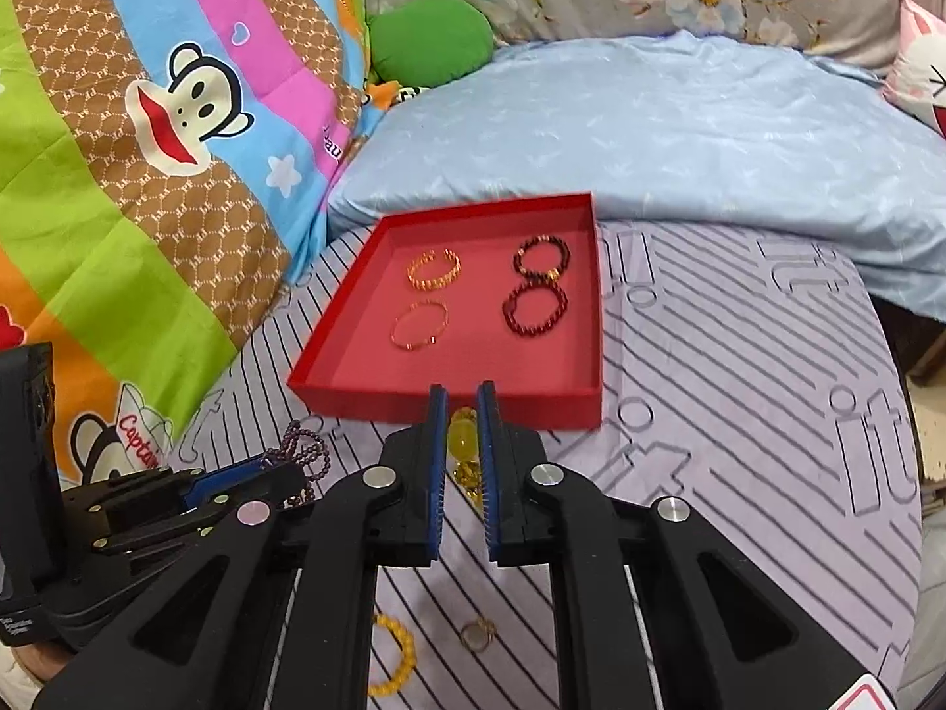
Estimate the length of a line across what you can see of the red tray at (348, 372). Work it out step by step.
Actual size ≈ 24.8 cm
Opposite edges: (325, 311), (600, 311)
Size in the image = 600 - 325 = 275 px
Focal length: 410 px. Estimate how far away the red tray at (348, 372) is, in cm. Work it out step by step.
Depth = focal length × actual size / size in the image = 410 × 24.8 / 275 = 37.0 cm
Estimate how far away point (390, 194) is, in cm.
53.6
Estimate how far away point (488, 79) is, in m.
0.859
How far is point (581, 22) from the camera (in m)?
0.899
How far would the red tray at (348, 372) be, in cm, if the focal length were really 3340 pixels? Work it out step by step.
Depth = focal length × actual size / size in the image = 3340 × 24.8 / 275 = 301.2 cm
